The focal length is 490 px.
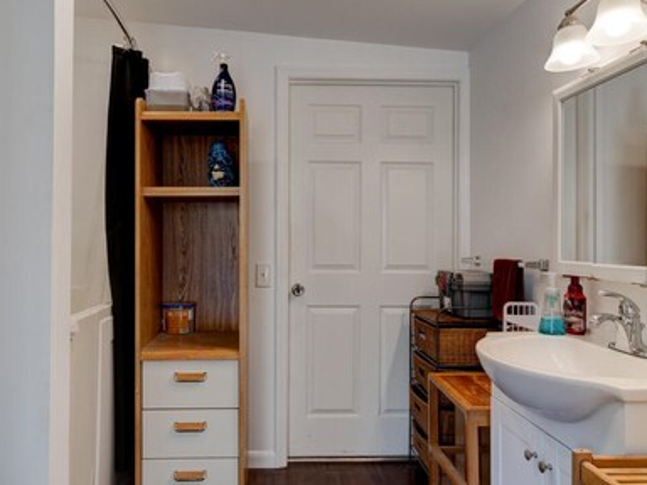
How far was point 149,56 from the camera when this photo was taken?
97.8 inches

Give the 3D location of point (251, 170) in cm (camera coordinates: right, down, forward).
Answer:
(-39, -39, 259)

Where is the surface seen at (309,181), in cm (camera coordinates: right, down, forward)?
(-9, -35, 271)

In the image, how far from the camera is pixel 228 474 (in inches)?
81.1

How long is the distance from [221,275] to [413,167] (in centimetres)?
123

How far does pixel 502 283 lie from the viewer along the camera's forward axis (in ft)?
7.05

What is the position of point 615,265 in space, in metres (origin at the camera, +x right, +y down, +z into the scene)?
(0.88, 0.07, 1.54)

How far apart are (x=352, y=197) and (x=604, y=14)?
150cm

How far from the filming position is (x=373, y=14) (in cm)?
228

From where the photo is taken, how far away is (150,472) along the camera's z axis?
2022mm

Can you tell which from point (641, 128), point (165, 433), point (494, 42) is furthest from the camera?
point (494, 42)

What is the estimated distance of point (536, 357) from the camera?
155cm

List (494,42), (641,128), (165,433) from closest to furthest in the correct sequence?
(641,128)
(165,433)
(494,42)

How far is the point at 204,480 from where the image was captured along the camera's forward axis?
6.73ft

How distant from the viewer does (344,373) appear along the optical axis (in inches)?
108

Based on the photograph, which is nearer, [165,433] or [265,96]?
[165,433]

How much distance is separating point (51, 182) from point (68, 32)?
363 mm

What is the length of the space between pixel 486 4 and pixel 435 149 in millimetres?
822

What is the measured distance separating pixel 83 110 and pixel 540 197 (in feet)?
5.92

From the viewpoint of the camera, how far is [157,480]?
2025mm

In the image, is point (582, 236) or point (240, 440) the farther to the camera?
point (240, 440)

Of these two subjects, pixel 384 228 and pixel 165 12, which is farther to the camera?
pixel 384 228

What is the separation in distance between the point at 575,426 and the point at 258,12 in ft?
6.94
